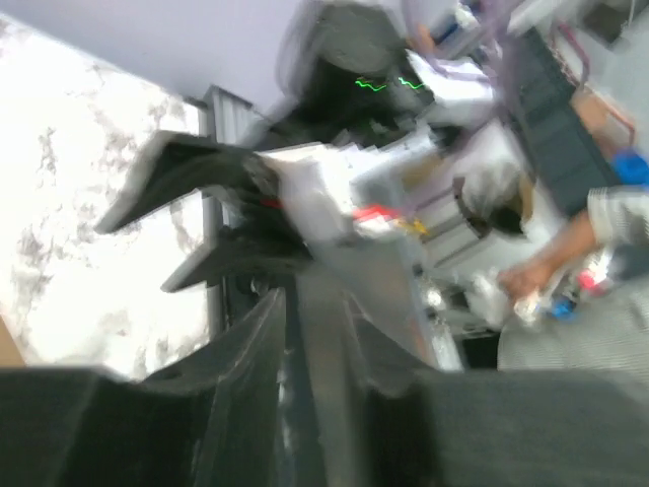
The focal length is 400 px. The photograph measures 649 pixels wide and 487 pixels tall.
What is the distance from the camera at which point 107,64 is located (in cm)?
61.0

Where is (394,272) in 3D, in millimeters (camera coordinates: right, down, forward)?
(150, 53, 881)

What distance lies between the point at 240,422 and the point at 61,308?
428mm

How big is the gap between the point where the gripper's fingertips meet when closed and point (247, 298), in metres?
0.453

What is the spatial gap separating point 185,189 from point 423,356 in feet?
2.187

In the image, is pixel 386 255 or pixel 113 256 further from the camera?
pixel 386 255

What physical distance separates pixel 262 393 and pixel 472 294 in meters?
0.977

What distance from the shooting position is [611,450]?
0.030 m

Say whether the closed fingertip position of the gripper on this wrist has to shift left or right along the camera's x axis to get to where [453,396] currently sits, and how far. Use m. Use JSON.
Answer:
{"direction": "right", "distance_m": 0.017}

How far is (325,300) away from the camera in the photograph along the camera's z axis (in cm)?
68.6

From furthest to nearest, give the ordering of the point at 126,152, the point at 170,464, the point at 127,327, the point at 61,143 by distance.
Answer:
the point at 126,152 > the point at 61,143 > the point at 127,327 > the point at 170,464

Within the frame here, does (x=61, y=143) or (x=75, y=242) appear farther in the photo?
(x=61, y=143)

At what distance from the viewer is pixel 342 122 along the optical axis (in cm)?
33.2

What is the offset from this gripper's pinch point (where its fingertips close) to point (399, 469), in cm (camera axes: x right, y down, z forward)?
(1.4, 0.6, -10.5)

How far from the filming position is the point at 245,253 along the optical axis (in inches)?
11.90

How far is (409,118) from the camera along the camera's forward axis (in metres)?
0.339

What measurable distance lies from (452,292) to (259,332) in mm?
927

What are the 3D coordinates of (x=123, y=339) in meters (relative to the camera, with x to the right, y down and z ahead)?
(-0.227, 0.101, 0.440)

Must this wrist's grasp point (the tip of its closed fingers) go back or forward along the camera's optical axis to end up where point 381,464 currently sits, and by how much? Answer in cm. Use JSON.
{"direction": "back", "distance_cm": 9.4}

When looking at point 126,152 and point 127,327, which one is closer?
point 127,327

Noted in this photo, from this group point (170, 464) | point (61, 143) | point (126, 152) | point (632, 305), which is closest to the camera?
point (170, 464)

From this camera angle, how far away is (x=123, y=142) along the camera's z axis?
0.559m

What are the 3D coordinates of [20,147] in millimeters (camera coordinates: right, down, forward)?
(-359, -118, 460)

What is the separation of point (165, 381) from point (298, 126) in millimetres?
276

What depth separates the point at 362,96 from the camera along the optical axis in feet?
1.040

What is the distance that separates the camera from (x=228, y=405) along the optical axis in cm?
6.7

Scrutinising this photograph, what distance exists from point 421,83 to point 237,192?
7.12 inches
